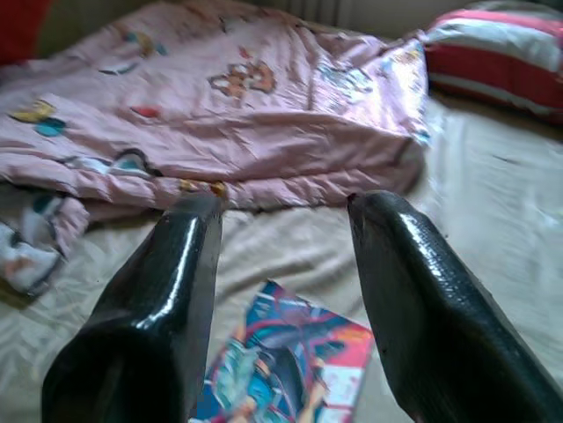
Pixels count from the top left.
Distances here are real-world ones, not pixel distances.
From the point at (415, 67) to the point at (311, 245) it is sixty-three centimetres.
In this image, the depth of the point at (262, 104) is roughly seventy-seven centimetres.
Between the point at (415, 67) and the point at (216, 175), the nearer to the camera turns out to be the point at (216, 175).
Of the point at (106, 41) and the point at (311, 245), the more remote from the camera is the point at (106, 41).
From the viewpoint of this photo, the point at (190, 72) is eighty-six centimetres away.
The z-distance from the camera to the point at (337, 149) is sixty-one centimetres.
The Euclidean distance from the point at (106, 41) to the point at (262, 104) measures forty-five centimetres.
